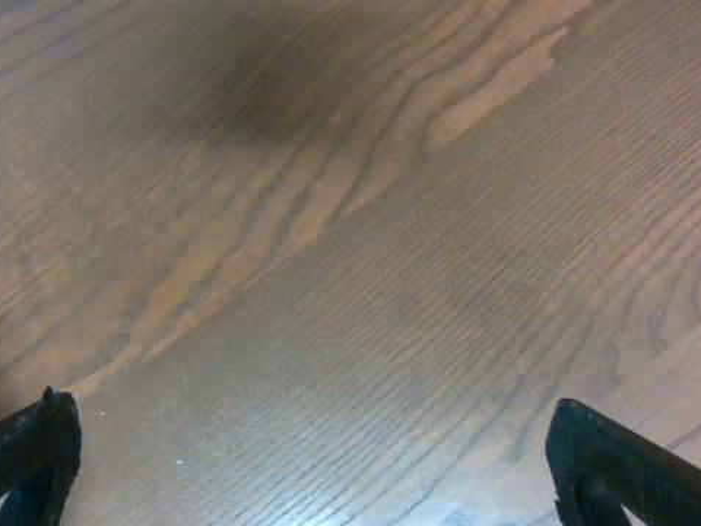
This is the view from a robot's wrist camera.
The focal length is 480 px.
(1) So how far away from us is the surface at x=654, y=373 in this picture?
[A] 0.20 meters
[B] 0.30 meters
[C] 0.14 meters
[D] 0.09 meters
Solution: [B]
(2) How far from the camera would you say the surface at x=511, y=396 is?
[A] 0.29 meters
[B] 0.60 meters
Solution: [A]
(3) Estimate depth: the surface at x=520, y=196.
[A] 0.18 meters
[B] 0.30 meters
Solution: [B]
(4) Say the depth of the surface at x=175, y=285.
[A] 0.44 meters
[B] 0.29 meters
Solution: [B]
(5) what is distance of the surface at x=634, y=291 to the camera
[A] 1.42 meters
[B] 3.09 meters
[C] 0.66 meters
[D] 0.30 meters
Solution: [D]
